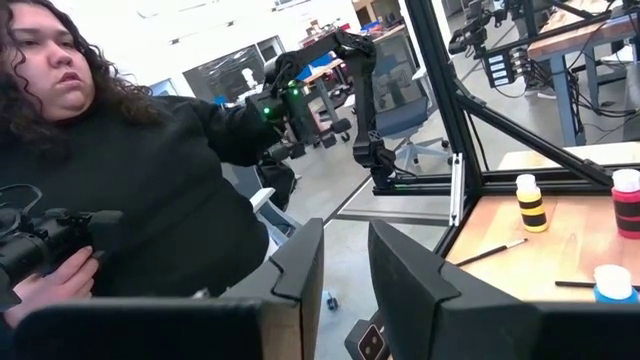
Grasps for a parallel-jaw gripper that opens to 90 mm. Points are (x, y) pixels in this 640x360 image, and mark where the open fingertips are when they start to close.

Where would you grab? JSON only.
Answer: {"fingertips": [[514, 201], [541, 187]]}

